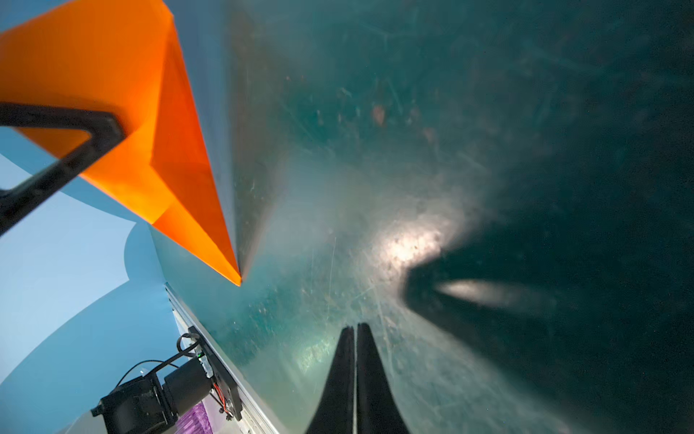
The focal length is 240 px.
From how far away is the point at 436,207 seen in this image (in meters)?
0.081

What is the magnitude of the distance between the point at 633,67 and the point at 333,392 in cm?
9.4

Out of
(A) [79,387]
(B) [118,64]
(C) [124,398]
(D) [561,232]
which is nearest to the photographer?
(D) [561,232]

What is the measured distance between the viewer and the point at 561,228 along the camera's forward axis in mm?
61

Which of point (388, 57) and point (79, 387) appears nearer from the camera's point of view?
point (388, 57)

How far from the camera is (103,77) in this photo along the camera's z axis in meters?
0.127

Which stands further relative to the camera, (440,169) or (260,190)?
(260,190)

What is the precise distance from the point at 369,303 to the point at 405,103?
0.084 meters

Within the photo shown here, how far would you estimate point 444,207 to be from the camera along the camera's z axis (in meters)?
0.079

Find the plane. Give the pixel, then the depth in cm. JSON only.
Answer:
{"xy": [150, 131], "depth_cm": 14.4}

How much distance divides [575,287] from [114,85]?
21.3cm

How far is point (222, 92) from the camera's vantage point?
159 millimetres

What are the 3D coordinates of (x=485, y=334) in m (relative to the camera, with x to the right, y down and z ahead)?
(0.045, 0.042, 0.081)

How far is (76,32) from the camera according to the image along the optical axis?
11.9 cm

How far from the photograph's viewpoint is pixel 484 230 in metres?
0.073

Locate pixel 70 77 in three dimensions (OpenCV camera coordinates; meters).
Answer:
(-0.137, -0.056, 0.118)

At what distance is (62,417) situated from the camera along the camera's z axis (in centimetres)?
52.3

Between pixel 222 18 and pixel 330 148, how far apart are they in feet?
0.337
